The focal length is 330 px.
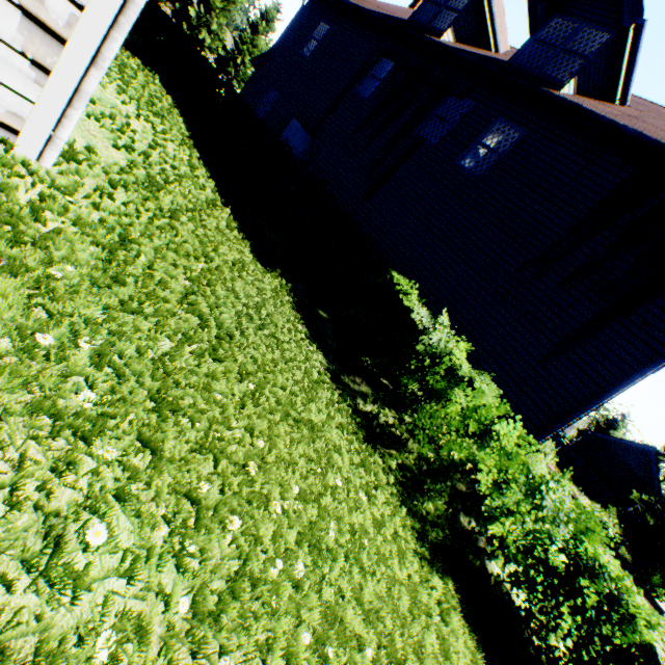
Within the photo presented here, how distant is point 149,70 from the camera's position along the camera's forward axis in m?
8.62

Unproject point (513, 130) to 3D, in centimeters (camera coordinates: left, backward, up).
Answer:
(-493, -905, 550)

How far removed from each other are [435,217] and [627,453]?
29987 mm

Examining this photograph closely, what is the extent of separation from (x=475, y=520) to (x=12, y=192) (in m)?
5.72

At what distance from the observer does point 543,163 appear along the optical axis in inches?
332

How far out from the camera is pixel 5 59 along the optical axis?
2094 mm

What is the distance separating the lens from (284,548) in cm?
220

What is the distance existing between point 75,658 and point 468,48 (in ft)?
52.4

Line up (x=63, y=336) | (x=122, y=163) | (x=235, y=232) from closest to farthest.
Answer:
(x=63, y=336), (x=122, y=163), (x=235, y=232)

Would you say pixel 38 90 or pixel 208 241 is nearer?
pixel 38 90

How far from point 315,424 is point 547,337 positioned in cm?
663

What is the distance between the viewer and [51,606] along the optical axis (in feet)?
4.05

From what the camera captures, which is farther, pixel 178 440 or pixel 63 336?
pixel 178 440

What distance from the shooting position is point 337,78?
13477 mm

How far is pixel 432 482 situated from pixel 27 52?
5417 mm

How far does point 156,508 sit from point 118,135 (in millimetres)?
4559

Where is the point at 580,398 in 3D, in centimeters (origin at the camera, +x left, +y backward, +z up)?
(-523, -702, -139)

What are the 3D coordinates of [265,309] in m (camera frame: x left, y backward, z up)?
(0.82, -4.08, 0.29)

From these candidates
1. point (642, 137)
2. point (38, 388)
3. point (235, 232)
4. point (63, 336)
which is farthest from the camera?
point (642, 137)

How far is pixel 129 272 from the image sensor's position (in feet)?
8.07

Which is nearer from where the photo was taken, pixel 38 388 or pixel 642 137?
pixel 38 388

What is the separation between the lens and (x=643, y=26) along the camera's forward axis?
7574mm

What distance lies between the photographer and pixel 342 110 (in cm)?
1290
